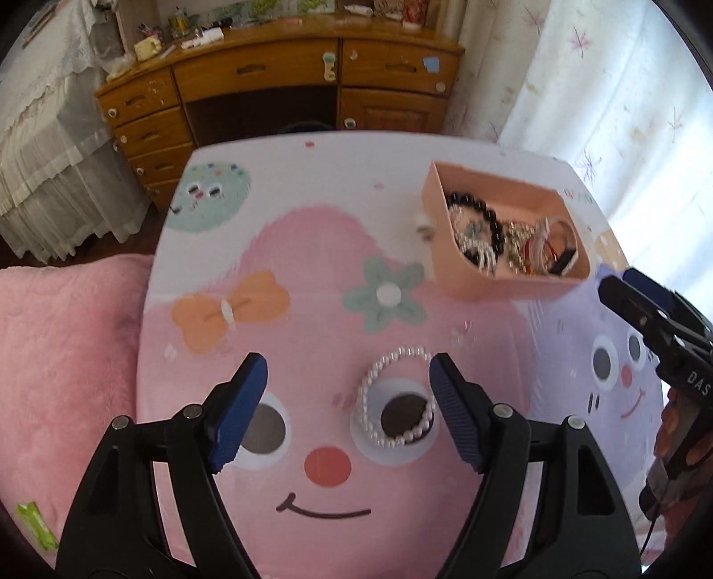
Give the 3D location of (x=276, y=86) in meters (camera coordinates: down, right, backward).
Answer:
(-0.559, -0.214, -0.629)

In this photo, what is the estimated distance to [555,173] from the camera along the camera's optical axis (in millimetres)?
357

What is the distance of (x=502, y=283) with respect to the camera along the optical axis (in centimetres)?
20.1

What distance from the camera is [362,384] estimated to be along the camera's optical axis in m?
0.20

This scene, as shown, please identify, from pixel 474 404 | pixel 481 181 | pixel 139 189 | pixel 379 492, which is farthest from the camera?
pixel 139 189

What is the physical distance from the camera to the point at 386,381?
200 millimetres

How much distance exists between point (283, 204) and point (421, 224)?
0.470ft

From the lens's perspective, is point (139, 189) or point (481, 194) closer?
point (481, 194)

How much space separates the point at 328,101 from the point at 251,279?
0.72 m

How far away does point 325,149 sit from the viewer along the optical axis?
1.058 feet

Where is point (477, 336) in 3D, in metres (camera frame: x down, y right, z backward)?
(0.050, 0.112, -0.220)

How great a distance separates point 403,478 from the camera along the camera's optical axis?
16.4 cm

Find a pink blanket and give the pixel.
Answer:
(63, 365)

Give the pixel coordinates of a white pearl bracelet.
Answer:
(395, 397)

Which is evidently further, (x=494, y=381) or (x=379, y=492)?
(x=494, y=381)

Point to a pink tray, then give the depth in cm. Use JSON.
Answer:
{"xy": [499, 281], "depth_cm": 19.8}

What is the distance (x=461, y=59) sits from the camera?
54.9 cm

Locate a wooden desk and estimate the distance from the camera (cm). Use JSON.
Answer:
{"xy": [285, 85], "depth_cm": 62.7}

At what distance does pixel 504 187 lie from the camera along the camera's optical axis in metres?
0.27

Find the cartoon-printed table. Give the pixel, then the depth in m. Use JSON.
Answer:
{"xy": [312, 250], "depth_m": 0.252}

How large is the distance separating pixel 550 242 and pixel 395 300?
0.23 metres

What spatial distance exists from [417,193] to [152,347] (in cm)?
31.9
